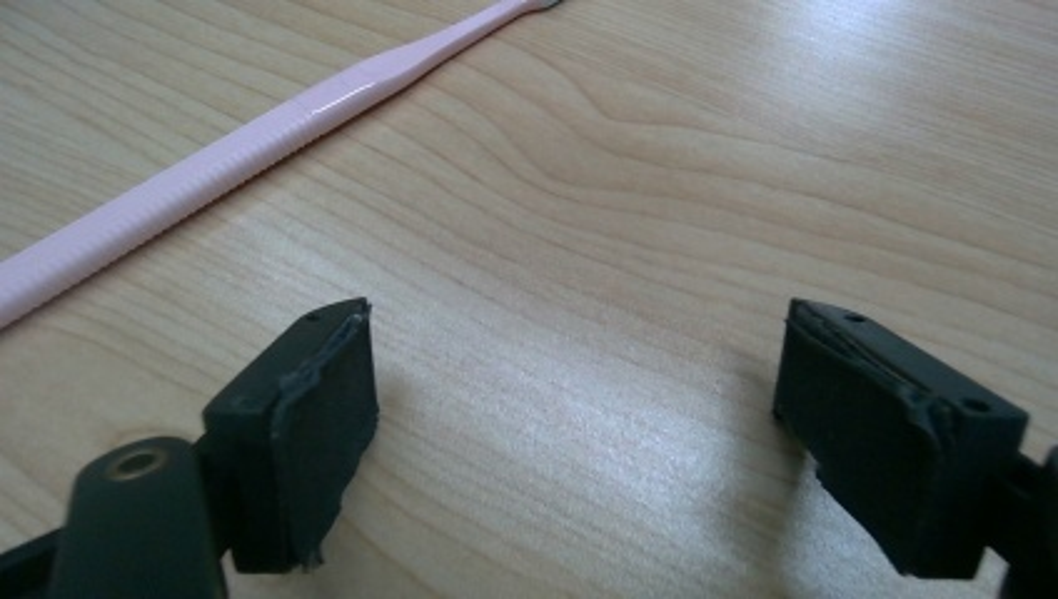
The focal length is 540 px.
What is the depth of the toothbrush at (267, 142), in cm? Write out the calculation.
Actual span ~ 1.2 cm
Edge pixels: (254, 118), (279, 162)
Span in the image = sqrt((279 - 254)**2 + (162 - 118)**2) = 51 px
Depth = focal length * actual span / span in the image = 540 * 1.2 / 51 = 12.7 cm
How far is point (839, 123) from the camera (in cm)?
13.9
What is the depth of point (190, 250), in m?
0.123
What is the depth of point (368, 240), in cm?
12.4
